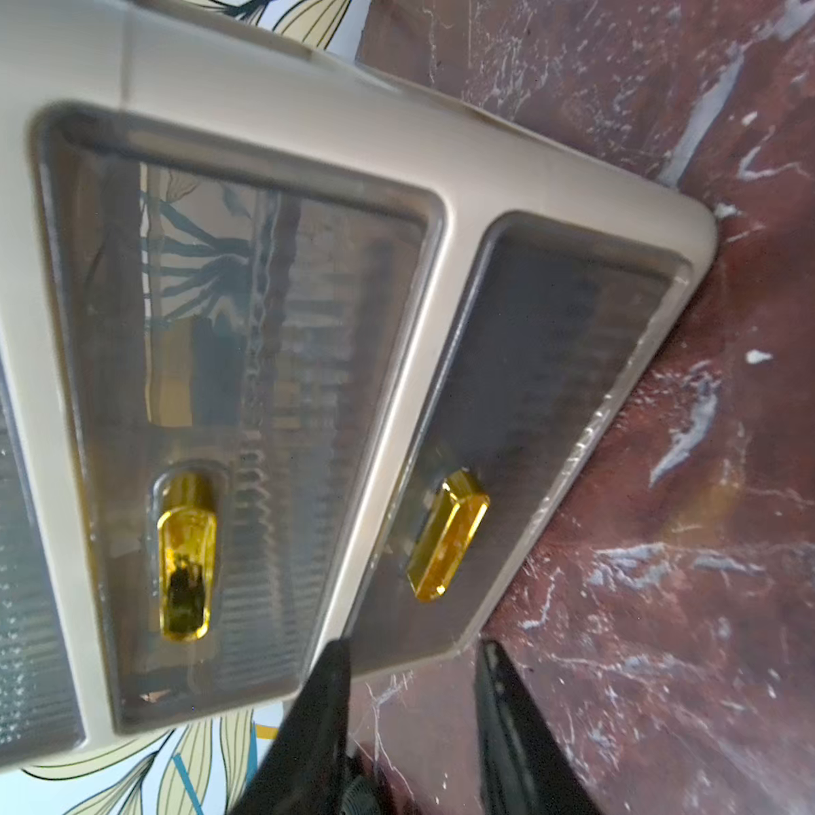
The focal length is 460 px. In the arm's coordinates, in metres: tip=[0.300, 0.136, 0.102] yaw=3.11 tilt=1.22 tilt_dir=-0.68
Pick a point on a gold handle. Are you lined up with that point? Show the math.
Gold handle: pixel (186, 521)
Where the gripper would land if it went straight down: (700, 609)
Error right in the image ≈ -0.031 m
Error up in the image ≈ 0.025 m
Image right, in the arm's axes = (cos(yaw), sin(yaw)) = (cos(3.11), sin(3.11)) = (-1.000, 0.032)
Image up, in the arm's axes = (-sin(yaw), cos(yaw)) = (-0.032, -1.000)
Move = error right × image right + error up × image up = -0.031 × (-1.000, 0.032) + 0.025 × (-0.032, -1.000) = (0.030, -0.026) m
Goal = tip + move = (0.300, 0.136) + (0.030, -0.026) = (0.330, 0.110) m
Length of the move = √(0.030² + (-0.026)²) = 0.040 m
Lined up (within 0.02 m)? 0.040 ≥ 0.02, so no
